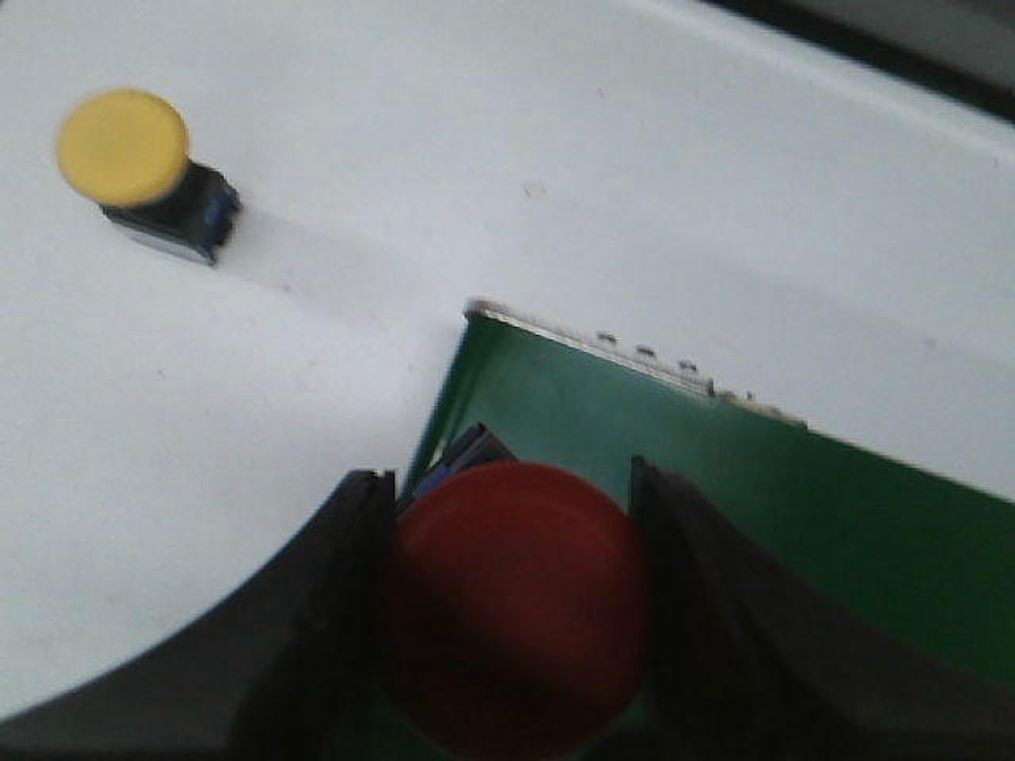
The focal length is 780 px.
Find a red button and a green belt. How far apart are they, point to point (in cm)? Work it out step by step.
Red button: at (517, 609), depth ≈ 10.3 cm
Green belt: at (744, 509), depth ≈ 24.0 cm
Gap across the image ≈ 7.3 cm
Depth gap = 24.0 - 10.3 = 13.7 cm
Total distance = √(gap across the image² + depth gap²) = √(7.3² + 13.7²) = 15.5 cm
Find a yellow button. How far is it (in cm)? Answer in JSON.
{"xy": [140, 167], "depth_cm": 23.4}
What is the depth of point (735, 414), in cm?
24.4
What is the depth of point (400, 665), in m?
0.105
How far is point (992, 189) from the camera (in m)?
0.349
